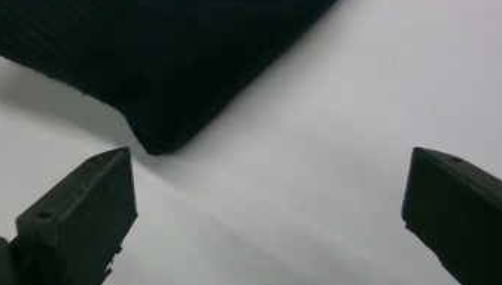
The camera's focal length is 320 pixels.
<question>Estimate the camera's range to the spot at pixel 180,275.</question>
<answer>Roughly 12.2 cm.</answer>
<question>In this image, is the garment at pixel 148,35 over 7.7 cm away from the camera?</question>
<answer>Yes.</answer>
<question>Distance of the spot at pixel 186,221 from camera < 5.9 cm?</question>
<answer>No.</answer>
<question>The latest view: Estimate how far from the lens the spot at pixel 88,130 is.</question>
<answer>It's about 16.6 cm away.</answer>
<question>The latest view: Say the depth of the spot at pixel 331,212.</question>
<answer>Close to 14.0 cm.</answer>
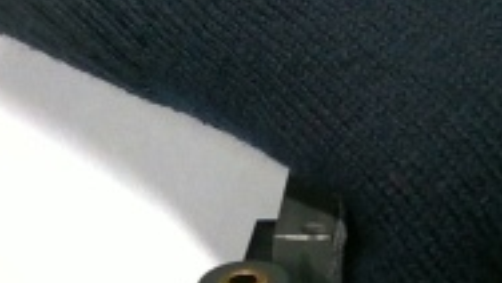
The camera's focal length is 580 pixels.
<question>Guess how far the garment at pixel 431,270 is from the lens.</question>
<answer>I'd estimate 7.5 cm.</answer>
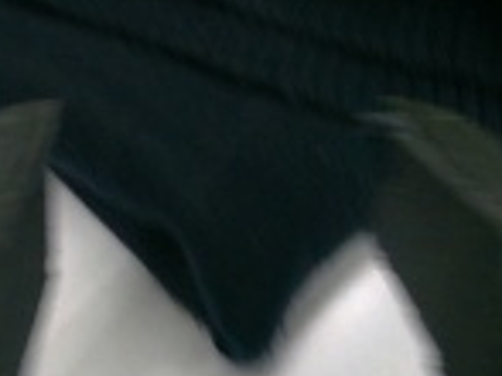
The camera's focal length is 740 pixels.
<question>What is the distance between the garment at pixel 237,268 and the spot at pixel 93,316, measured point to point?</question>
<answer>3.4 cm or so.</answer>
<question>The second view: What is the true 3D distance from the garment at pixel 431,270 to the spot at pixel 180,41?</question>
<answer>They're about 5.4 cm apart.</answer>
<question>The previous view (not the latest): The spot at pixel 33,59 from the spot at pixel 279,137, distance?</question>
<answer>Estimated: 9.3 cm.</answer>
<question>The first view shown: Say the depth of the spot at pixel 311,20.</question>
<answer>The camera is 21.4 cm from the spot at pixel 311,20.</answer>
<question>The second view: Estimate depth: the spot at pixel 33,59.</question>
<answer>16.0 cm or so.</answer>
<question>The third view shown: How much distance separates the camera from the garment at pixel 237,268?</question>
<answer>12.2 cm, roughly.</answer>
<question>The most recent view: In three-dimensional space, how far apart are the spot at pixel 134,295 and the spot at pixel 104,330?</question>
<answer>Around 0.9 cm, point to point.</answer>
